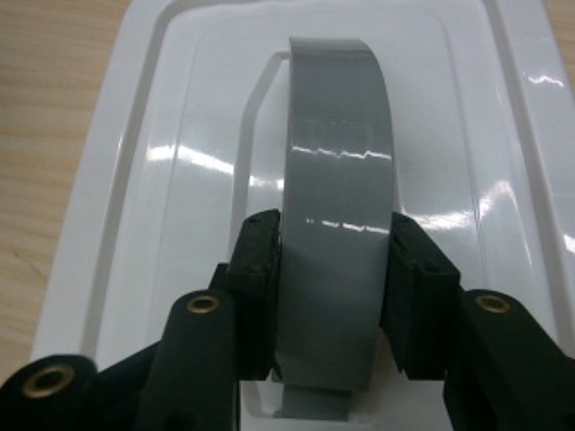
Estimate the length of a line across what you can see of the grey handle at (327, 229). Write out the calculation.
Real span: about 2.3 cm
Edges: (280, 226), (389, 233)
Apparent span = sqrt((389 - 280)^2 + (233 - 226)^2) = 109 px
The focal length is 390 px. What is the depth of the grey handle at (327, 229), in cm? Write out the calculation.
Distance from the camera = focal length * real span / apparent span = 390 * 2.3 / 109 = 8.2 cm
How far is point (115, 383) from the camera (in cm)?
6.1
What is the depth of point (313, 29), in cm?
16.6
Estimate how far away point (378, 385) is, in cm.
9.5
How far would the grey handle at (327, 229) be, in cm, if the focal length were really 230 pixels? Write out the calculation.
Distance from the camera = focal length * real span / apparent span = 230 * 2.3 / 109 = 4.9 cm
